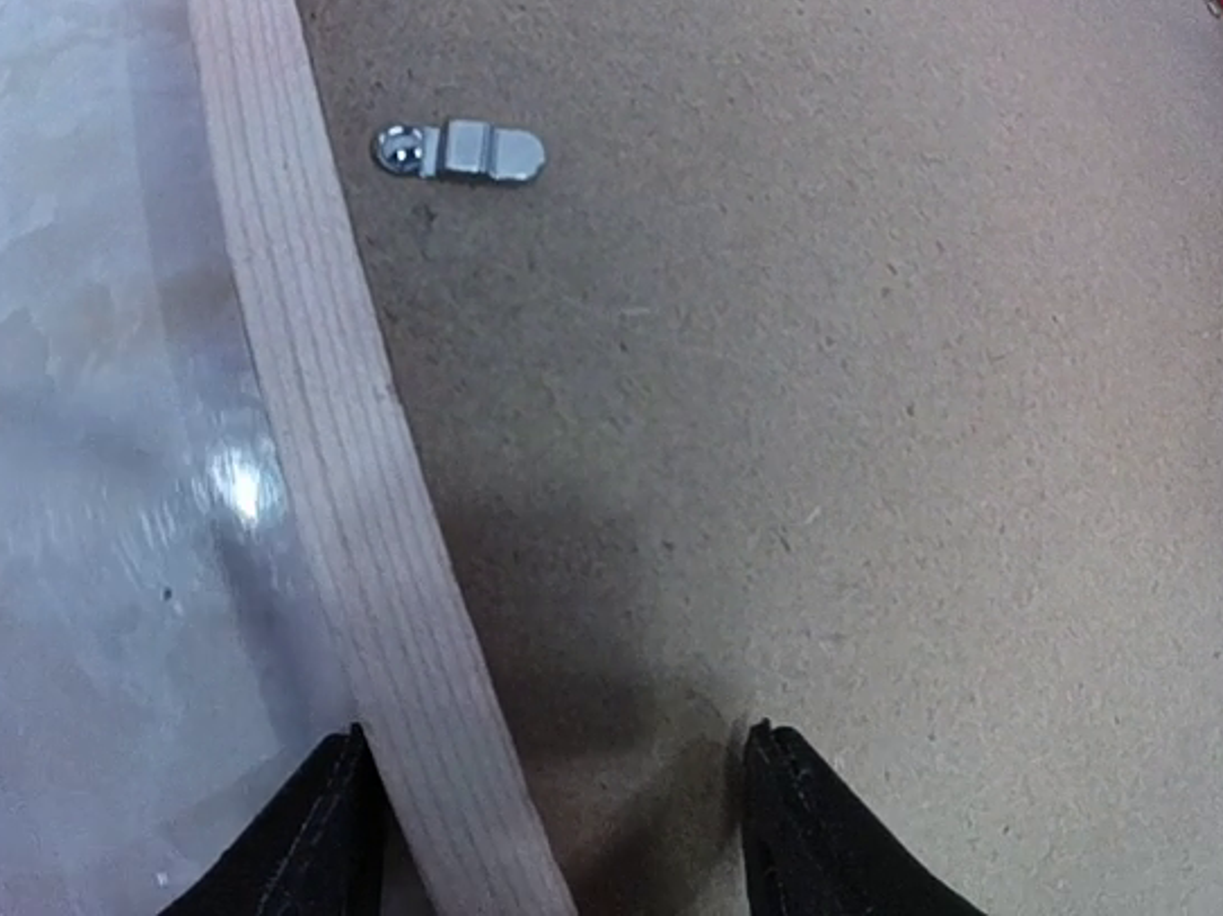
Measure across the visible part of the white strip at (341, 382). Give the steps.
Actual size ≈ 1.7 cm
Edges: (266, 405), (389, 368)
Size in the image = √((389 − 266)² + (405 − 368)²) = 128 px
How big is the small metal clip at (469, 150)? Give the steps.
Actual size ≈ 2.6 cm
Edges: (375, 143), (544, 157)
Size in the image = √((544 − 375)² + (157 − 143)²) = 170 px
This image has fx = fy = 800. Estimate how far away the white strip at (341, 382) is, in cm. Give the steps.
Depth = focal length × actual size / size in the image = 800 × 1.7 / 128 = 10.6 cm
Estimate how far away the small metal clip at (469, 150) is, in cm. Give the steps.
Depth = focal length × actual size / size in the image = 800 × 2.6 / 170 = 12.2 cm
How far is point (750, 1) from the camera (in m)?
0.137
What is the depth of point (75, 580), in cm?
9.3
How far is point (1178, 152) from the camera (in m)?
0.167
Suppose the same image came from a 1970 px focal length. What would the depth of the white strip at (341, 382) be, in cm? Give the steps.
Depth = focal length × actual size / size in the image = 1970 × 1.7 / 128 = 26.2 cm
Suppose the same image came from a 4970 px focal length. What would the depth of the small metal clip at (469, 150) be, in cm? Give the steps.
Depth = focal length × actual size / size in the image = 4970 × 2.6 / 170 = 76.0 cm
